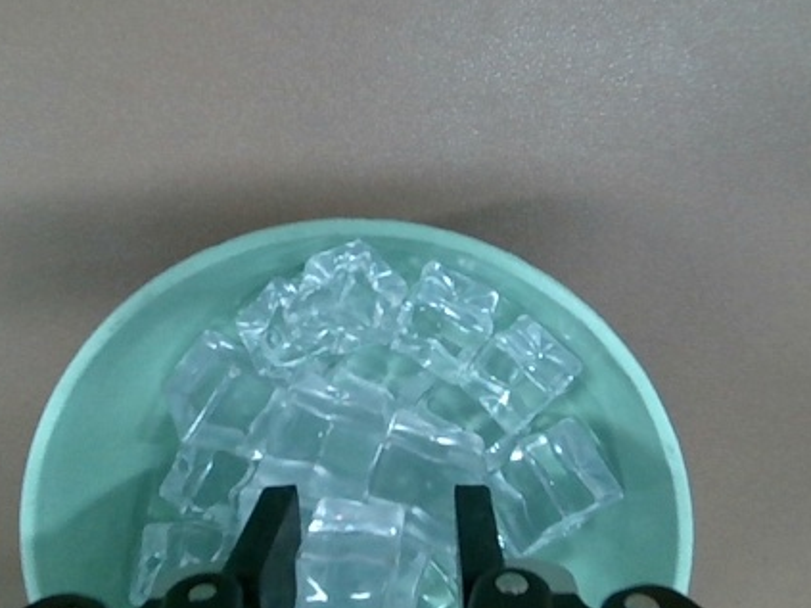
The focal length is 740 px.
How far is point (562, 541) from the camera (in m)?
0.175
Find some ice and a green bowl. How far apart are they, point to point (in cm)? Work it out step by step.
Ice: pixel (555, 482), depth ~ 17.1 cm
Green bowl: pixel (102, 445), depth ~ 16.1 cm
Gap in the image plane ~ 10.1 cm
Depth gap = 17.1 - 16.1 = 1.0 cm
Distance = sqrt(gap in the image plane**2 + depth gap**2) = sqrt(10.1**2 + 1.0**2) = 10.1 cm
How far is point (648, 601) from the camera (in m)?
0.108
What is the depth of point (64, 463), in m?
0.153
